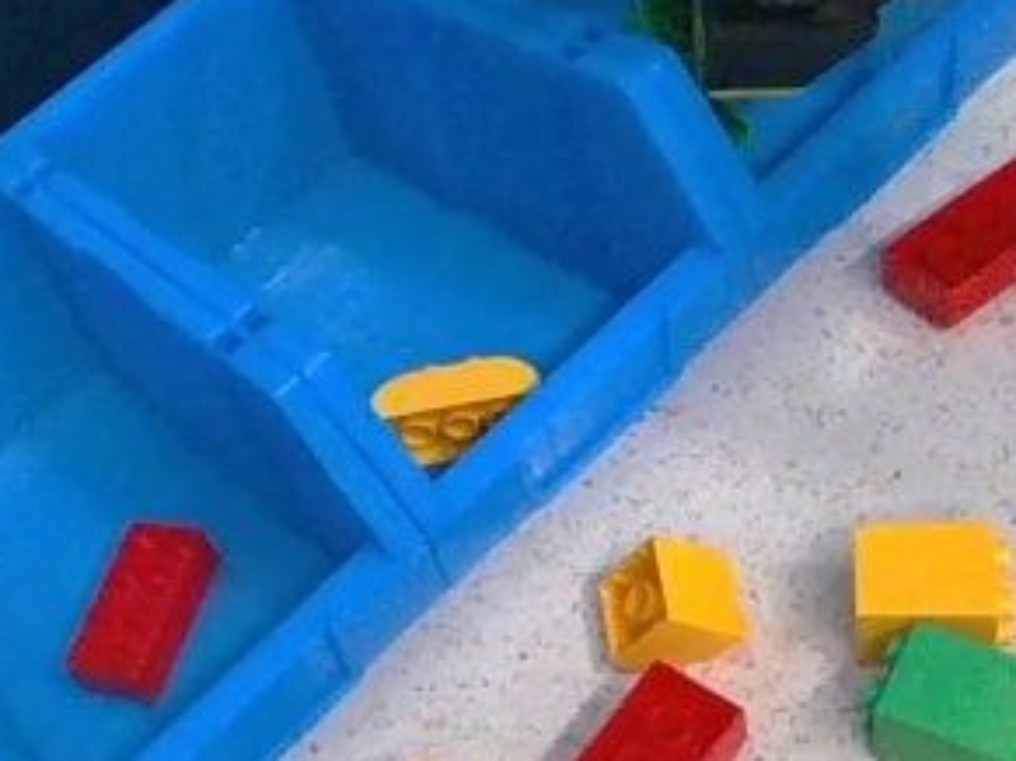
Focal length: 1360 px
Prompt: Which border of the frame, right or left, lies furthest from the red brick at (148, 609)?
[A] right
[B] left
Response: A

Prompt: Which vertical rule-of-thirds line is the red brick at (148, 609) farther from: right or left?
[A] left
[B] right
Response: B

